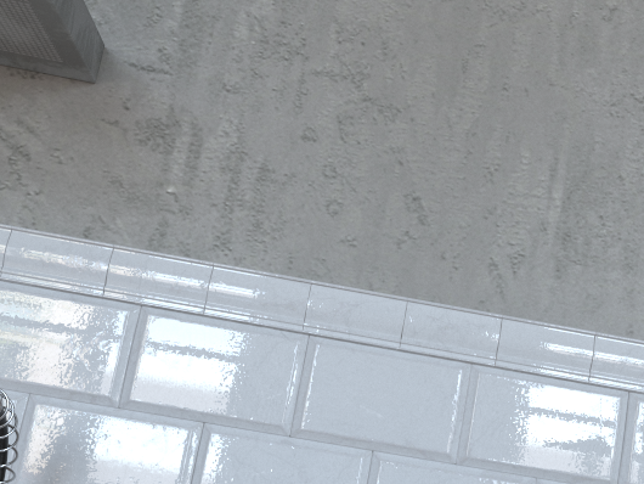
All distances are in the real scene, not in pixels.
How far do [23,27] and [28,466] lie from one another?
473 millimetres

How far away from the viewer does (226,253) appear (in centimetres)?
131

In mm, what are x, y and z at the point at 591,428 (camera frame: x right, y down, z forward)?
(310, 215, 1208)

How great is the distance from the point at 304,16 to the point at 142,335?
45 centimetres

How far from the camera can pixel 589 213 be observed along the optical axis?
1.32 metres

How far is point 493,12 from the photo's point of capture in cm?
139

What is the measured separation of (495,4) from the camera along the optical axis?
1.39m

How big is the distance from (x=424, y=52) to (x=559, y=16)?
0.61 feet

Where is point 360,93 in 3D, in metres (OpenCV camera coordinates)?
(0.05, -0.18, 1.36)

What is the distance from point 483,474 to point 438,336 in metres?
0.17

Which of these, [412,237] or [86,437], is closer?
[86,437]

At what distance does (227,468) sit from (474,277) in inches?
14.5

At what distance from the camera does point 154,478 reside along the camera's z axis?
3.94 feet

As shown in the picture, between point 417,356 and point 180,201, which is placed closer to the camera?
point 417,356

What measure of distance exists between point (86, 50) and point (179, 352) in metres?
0.36

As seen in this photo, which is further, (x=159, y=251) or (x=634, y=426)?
(x=159, y=251)

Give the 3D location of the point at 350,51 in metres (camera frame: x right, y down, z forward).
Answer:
(0.04, -0.24, 1.38)

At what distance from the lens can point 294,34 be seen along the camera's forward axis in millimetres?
1384

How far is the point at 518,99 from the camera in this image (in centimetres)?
136

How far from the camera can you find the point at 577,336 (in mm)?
1239

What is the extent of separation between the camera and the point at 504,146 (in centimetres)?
135
